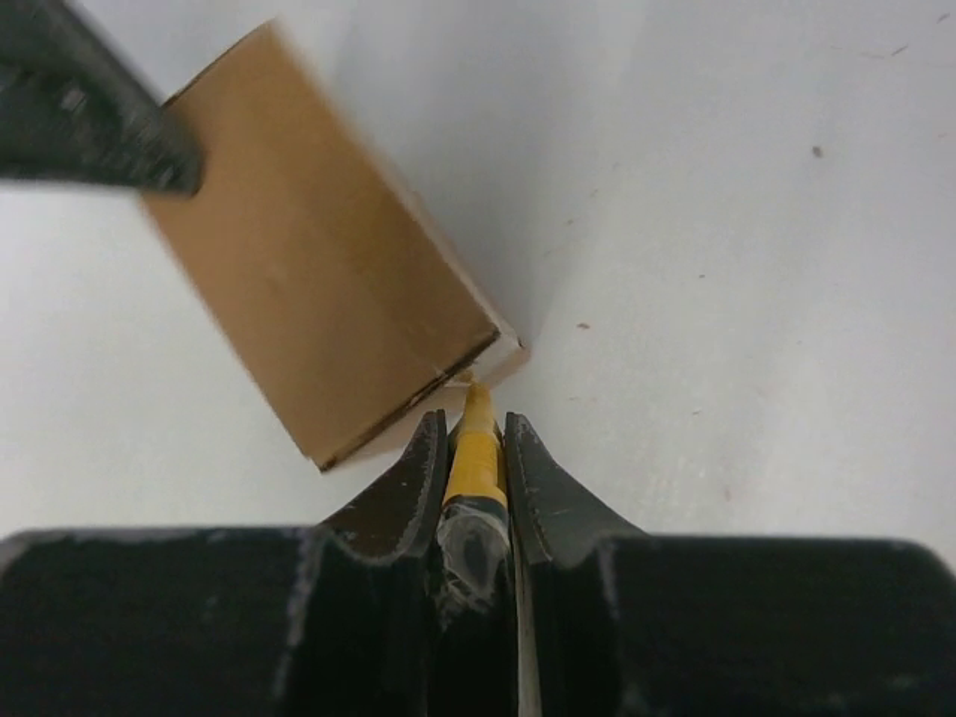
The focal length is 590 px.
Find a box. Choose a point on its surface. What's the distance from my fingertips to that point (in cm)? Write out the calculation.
Where the fingertips would meet: at (480, 429), depth ~ 14.9 cm
Box: at (330, 283), depth ~ 15.1 cm
Forward = object depth - fingertip depth = 15.1 - 14.9 = 0.2 cm
Right of the fingertips ~ -3.9 cm
Down from the fingertips ~ -3.7 cm
Straight-line distance = sqrt(forward**2 + right**2 + down**2) = sqrt(0.2**2 + (-3.9)**2 + (-3.7)**2) = 5.4 cm
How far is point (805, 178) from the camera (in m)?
0.229
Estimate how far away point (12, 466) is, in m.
0.282
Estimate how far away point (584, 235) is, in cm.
24.2
